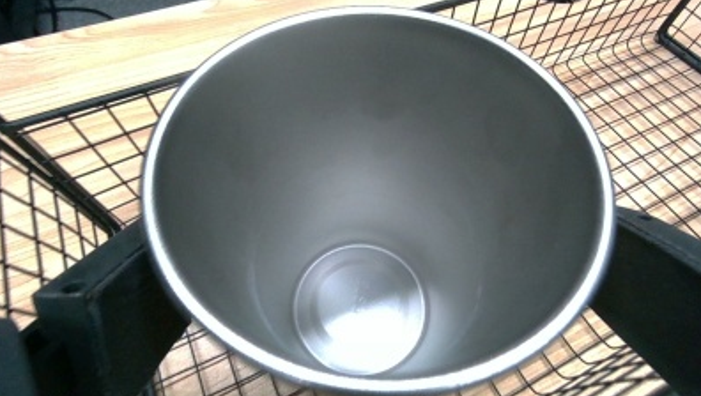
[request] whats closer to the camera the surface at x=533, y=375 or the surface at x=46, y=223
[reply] The surface at x=533, y=375.
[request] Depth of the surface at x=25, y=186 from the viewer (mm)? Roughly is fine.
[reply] 196 mm.
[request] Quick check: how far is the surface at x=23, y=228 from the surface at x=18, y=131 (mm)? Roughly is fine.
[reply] 89 mm.
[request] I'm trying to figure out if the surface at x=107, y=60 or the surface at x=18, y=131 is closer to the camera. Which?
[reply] The surface at x=18, y=131.
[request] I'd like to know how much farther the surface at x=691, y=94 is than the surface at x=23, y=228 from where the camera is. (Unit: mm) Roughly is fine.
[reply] 52 mm.
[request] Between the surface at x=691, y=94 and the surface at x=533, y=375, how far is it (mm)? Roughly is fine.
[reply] 212 mm.
